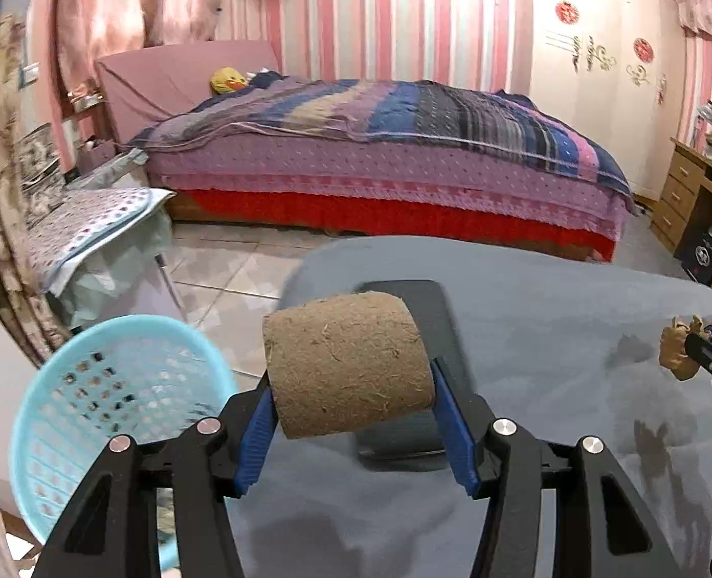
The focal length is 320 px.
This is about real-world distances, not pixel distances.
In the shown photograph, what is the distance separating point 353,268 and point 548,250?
106.9cm

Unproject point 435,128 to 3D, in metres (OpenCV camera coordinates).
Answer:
(0.264, -0.537, 0.939)

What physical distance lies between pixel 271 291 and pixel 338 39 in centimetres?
258.3

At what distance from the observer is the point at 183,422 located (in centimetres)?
34.4

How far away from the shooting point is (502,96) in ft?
6.795

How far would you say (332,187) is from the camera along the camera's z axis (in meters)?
1.120

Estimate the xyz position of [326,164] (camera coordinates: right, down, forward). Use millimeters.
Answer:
(-106, -442, 1064)

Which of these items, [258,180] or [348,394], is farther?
[258,180]

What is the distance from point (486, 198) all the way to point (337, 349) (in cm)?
107.0

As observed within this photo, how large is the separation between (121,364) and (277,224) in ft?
3.875

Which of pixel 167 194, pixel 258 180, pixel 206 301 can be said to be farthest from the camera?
pixel 258 180

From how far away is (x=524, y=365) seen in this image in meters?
0.224

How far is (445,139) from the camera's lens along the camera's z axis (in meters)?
0.925

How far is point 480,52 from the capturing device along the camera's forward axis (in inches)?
81.21

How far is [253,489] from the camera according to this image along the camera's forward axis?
6.34 inches

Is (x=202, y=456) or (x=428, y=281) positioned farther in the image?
(x=428, y=281)

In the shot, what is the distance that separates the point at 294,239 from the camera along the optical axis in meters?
1.304

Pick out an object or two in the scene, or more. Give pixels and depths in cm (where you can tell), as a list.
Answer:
- brown cardboard roll [348, 365]: 10.1 cm
- light-blue mesh basket [115, 403]
